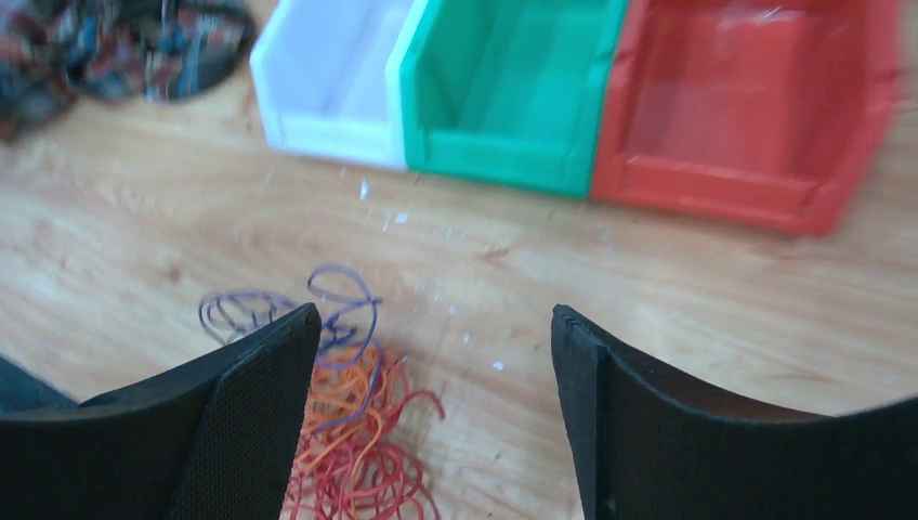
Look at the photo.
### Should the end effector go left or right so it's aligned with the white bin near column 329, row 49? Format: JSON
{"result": "left"}

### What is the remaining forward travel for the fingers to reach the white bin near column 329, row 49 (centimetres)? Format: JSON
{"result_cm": 30}

